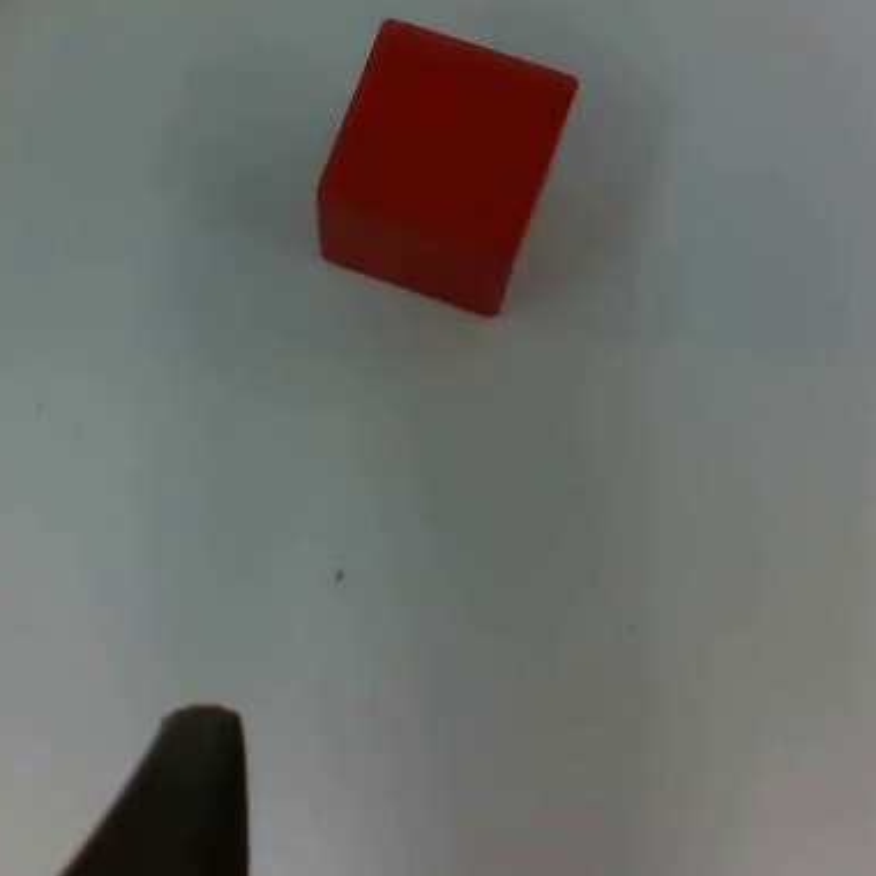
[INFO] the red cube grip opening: 49 mm.
